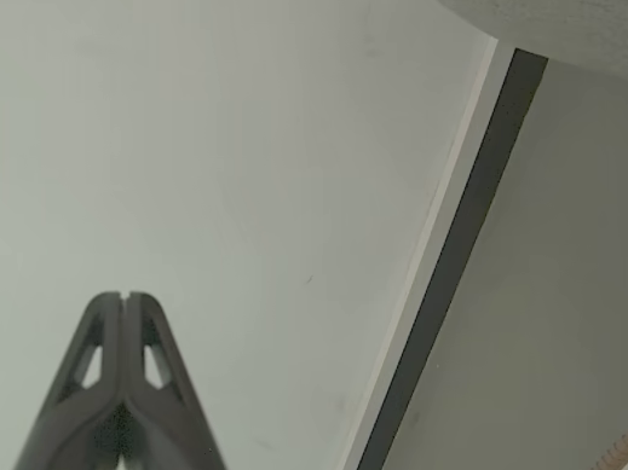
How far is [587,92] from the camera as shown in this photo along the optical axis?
692 millimetres

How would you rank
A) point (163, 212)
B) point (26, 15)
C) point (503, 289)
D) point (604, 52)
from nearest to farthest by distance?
point (604, 52) → point (26, 15) → point (163, 212) → point (503, 289)

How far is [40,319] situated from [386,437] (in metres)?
0.541

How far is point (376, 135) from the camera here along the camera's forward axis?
70.9 cm

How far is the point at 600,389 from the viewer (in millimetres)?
638

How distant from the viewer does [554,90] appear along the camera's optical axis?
0.732m

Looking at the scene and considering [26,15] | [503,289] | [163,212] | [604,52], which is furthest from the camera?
[503,289]

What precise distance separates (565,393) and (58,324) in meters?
0.558

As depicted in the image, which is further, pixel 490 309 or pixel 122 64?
pixel 490 309

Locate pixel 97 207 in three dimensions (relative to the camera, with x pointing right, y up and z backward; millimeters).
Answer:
(-241, 34, -628)

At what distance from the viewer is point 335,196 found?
2.374 feet

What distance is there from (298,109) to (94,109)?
0.219m

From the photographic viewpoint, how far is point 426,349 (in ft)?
2.842

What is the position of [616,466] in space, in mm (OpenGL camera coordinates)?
(189, -151, -434)

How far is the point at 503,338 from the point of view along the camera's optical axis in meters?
0.763

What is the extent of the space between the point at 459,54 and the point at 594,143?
15.9 cm

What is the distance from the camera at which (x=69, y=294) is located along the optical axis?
65.9 centimetres

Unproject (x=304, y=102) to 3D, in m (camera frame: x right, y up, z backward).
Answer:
(-0.016, 0.143, -0.663)

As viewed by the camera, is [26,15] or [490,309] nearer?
[26,15]

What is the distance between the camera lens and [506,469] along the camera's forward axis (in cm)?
73.3

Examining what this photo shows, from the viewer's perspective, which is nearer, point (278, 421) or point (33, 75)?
point (33, 75)

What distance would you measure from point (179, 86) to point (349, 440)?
576 millimetres

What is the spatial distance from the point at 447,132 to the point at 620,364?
292 mm
